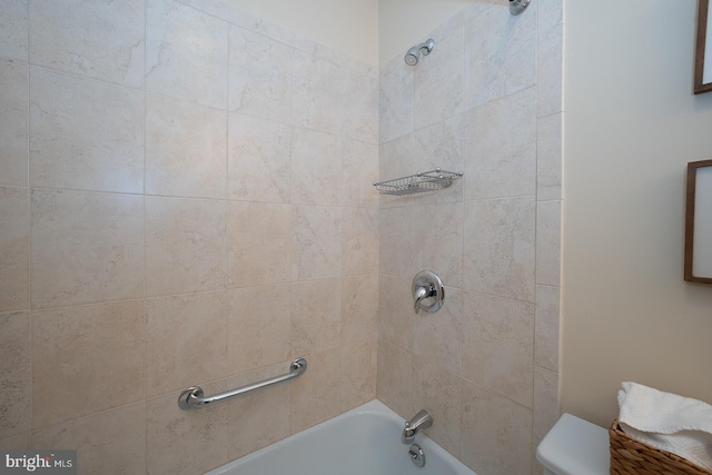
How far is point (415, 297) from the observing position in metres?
1.22

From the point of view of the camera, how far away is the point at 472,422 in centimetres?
108

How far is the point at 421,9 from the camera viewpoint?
1265 mm

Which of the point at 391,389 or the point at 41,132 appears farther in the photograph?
the point at 391,389

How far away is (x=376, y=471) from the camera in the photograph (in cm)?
135

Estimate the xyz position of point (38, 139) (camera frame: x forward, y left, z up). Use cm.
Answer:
(81, 89, 28)

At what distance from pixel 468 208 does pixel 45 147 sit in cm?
134

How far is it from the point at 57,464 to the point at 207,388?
1.34 feet

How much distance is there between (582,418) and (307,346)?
3.22 feet

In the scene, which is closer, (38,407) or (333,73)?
(38,407)

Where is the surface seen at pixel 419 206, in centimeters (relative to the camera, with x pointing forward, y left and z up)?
(128, -28, 14)

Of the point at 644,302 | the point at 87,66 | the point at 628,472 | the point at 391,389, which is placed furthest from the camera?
the point at 391,389

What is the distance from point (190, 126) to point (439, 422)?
1.50 meters

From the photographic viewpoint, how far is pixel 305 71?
1.27 meters

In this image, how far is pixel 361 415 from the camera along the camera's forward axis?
1.43 m

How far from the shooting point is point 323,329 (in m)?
1.34

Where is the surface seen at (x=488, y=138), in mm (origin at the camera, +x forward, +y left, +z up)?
(1023, -471, 351)

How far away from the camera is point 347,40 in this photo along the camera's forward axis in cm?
140

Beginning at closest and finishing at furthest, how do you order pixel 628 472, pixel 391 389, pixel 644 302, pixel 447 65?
pixel 628 472 < pixel 644 302 < pixel 447 65 < pixel 391 389

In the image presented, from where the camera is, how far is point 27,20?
2.62 ft

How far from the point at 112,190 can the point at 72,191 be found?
92 mm

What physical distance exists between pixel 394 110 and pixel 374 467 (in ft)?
5.60

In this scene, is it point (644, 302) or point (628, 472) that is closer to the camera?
point (628, 472)
